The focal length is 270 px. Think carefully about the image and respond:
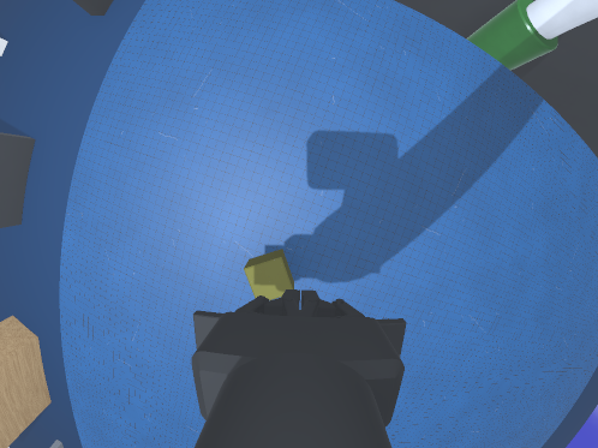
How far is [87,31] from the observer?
31.78 inches

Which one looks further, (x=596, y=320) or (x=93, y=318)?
(x=596, y=320)

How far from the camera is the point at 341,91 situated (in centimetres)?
22.9

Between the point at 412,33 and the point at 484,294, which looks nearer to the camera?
the point at 412,33

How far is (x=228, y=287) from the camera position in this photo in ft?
0.816

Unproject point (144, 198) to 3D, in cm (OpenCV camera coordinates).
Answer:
(-15.0, -2.4, 23.6)

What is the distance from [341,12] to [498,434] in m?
0.700

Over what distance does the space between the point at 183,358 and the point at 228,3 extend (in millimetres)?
384

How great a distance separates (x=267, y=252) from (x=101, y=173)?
0.195 metres

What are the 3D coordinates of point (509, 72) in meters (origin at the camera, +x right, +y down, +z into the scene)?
(0.258, -0.185, 0.227)

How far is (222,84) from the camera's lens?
225 millimetres

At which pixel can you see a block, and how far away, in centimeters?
[269, 275], 21.5 centimeters

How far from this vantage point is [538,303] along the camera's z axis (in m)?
0.266

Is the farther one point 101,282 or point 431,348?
point 431,348

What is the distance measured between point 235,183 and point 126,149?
0.403ft

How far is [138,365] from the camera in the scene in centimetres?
25.9

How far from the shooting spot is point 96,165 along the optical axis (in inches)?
9.02

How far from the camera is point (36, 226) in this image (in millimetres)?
919
